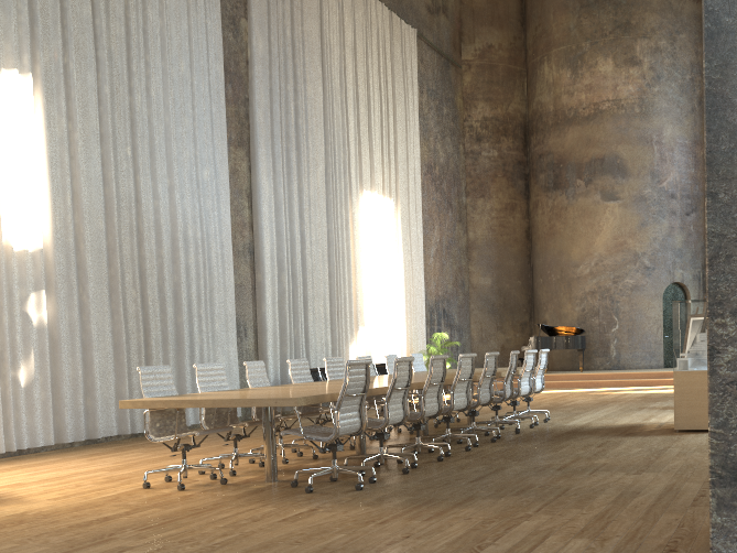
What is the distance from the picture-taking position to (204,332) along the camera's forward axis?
14.9 metres

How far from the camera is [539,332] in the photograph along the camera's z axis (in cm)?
2745

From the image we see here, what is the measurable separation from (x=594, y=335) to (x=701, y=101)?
22.7 ft

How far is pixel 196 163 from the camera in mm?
15151

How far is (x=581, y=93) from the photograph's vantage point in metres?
26.3

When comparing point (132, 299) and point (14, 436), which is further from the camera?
point (132, 299)

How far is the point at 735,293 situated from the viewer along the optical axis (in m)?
4.53

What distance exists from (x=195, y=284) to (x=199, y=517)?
8.58 meters

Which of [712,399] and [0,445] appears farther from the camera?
[0,445]

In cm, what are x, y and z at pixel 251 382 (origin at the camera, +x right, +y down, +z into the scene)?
(-117, 107, 976)

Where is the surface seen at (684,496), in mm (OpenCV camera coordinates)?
(2193, 1510, 6457)

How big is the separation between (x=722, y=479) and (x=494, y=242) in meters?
23.3

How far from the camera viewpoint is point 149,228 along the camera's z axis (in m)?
13.9

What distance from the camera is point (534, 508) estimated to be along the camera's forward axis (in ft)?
20.5

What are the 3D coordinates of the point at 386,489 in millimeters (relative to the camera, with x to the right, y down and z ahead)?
(132, 1655, 7419)

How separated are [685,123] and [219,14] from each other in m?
14.6

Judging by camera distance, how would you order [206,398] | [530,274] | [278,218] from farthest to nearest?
1. [530,274]
2. [278,218]
3. [206,398]

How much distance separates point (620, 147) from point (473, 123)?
430 cm

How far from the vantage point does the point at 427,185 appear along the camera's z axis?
24837 millimetres

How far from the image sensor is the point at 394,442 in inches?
443

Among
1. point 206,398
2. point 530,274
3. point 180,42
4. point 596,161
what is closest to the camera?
point 206,398

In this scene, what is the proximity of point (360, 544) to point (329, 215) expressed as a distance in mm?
14126

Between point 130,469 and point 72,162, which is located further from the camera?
point 72,162
